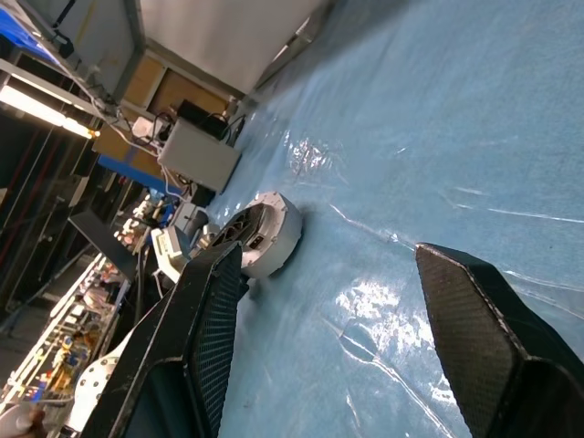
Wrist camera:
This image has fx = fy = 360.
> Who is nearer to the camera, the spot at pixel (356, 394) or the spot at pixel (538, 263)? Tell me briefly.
That would be the spot at pixel (538, 263).
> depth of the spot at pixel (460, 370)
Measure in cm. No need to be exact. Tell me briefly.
8 cm, roughly.
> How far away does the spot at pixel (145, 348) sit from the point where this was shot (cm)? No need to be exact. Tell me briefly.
It's roughly 6 cm from the lens.
